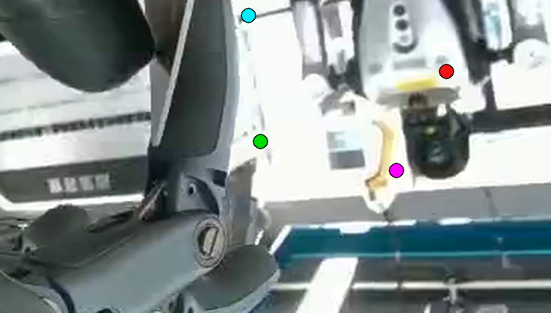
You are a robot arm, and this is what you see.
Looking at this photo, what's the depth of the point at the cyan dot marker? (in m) 5.99
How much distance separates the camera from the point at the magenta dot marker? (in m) 2.05
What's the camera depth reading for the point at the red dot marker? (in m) 1.81
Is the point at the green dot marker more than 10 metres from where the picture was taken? no
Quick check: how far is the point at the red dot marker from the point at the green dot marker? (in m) 4.38
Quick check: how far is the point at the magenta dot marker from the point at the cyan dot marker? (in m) 4.20
